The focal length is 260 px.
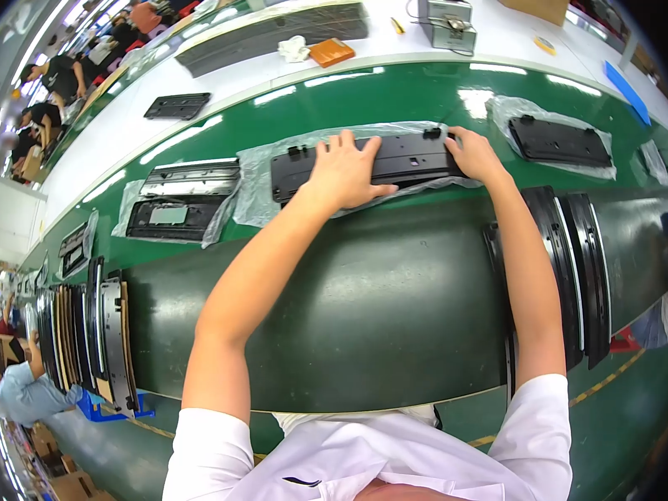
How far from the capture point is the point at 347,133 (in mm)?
391

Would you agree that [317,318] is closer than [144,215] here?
Yes

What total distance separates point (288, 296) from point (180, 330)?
0.880 ft

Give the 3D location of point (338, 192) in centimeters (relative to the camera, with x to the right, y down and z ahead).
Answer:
(0.7, -7.7, 33.4)

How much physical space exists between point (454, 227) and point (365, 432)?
357 millimetres

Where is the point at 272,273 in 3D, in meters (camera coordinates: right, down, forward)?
(-0.076, 0.028, 0.309)

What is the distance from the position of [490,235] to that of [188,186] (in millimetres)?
626

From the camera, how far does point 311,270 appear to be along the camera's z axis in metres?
0.433

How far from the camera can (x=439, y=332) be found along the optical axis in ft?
1.208

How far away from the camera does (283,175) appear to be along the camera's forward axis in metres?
0.419

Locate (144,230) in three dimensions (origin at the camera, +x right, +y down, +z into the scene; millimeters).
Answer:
(-502, -63, 546)

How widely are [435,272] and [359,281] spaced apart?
126mm

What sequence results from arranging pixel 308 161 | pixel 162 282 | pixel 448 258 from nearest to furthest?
pixel 448 258 < pixel 308 161 < pixel 162 282

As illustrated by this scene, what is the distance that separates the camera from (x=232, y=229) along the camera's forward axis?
513 millimetres

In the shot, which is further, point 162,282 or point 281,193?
point 162,282

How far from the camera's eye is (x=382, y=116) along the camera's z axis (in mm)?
765

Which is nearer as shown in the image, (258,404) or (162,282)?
(258,404)

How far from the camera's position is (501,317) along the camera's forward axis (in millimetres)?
355

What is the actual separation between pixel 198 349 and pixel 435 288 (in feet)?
1.157

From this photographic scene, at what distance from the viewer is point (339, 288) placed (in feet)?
1.358

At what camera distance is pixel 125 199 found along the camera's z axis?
558 millimetres

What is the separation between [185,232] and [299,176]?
0.990 feet

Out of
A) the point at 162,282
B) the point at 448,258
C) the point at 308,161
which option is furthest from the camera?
the point at 162,282
